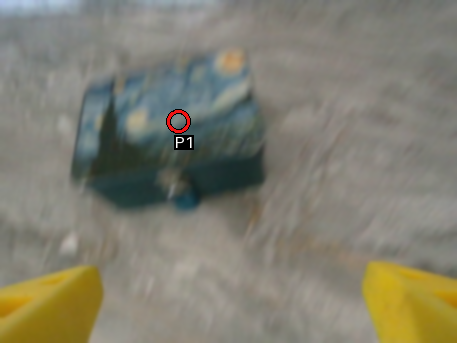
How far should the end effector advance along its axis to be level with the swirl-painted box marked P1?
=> approx. 0.180 m
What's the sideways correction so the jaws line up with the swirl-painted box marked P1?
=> 0.047 m to the left
